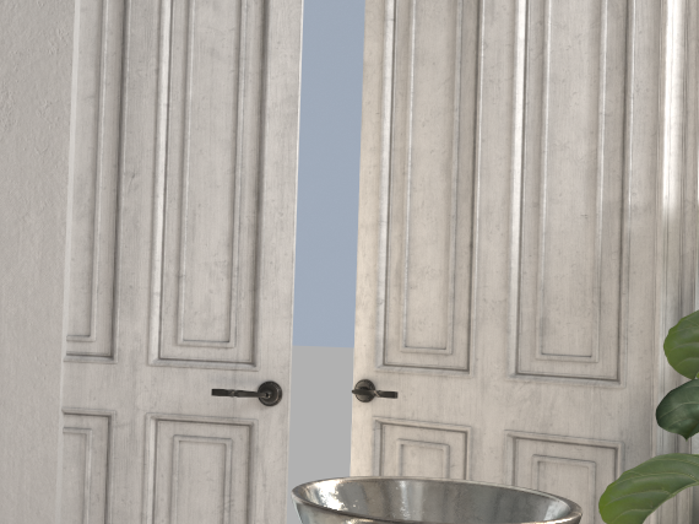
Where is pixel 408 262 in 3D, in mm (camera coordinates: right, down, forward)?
(198, 1, 3708)

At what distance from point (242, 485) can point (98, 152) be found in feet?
3.95

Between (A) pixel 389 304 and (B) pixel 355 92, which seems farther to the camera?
(B) pixel 355 92

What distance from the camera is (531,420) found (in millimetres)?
3398

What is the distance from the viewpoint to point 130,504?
3504 mm

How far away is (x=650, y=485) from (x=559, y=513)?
2635 mm

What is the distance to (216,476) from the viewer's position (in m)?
3.47

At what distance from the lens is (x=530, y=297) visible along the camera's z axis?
345 centimetres

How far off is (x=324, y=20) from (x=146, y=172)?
134 ft

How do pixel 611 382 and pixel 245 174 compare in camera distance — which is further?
pixel 245 174

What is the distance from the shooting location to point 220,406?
3462 millimetres

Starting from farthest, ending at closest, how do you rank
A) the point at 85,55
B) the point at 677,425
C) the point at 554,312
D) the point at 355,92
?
the point at 355,92
the point at 85,55
the point at 554,312
the point at 677,425

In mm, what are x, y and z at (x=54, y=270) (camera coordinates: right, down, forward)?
(-990, 28, 3585)

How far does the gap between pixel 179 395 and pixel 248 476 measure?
342 millimetres

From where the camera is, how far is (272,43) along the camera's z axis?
138 inches

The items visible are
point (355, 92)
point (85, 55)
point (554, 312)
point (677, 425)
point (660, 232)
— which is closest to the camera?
point (677, 425)

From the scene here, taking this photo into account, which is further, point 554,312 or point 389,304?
point 389,304

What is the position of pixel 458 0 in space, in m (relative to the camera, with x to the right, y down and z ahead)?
(0.35, -0.86, 3.65)

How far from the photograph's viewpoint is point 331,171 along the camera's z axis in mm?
45058

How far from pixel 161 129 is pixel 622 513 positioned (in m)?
1.84

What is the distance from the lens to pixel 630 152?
10.7 feet

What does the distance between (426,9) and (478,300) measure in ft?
3.30

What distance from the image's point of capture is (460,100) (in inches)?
143
